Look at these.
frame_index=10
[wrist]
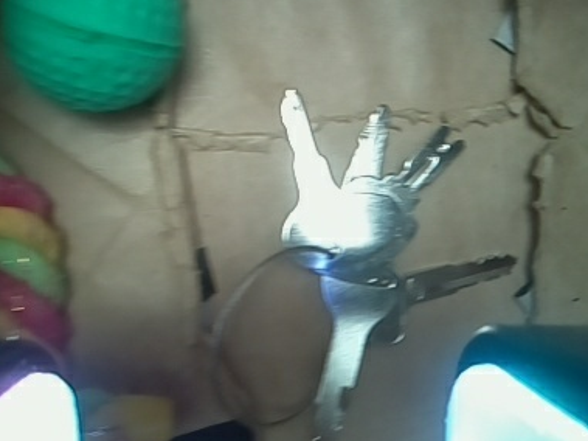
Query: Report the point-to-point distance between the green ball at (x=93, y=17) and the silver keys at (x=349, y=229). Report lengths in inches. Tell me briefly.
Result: Roughly 3 in.
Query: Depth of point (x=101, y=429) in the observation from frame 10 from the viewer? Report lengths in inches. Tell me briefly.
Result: Around 5 in.
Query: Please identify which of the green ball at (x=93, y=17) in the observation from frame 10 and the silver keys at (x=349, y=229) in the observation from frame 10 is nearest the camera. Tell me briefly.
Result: Closer: the green ball
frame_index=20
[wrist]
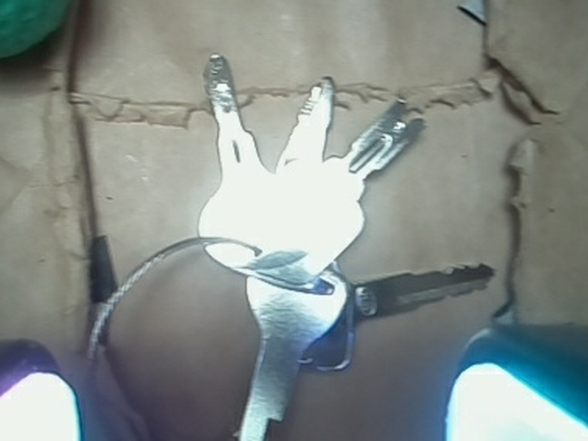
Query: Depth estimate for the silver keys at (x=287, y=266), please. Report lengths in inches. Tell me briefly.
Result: Approximately 5 in.
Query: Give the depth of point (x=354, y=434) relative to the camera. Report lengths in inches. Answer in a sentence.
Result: It's 5 in away.
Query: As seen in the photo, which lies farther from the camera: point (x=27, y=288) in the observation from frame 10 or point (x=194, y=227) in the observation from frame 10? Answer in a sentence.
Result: It's point (x=194, y=227) in the observation from frame 10.
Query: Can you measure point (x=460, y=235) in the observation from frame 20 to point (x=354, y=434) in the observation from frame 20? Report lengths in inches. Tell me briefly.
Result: Approximately 2 in.
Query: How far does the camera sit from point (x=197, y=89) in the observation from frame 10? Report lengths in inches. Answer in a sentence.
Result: I'd say 5 in.
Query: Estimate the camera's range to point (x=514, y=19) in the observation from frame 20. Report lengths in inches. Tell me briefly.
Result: About 5 in.
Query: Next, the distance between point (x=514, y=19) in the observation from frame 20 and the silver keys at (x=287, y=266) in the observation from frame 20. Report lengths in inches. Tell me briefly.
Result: Approximately 3 in.
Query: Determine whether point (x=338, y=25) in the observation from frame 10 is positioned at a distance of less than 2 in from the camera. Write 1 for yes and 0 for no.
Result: 0
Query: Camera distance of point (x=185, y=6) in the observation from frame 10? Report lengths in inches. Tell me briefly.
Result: Around 5 in.
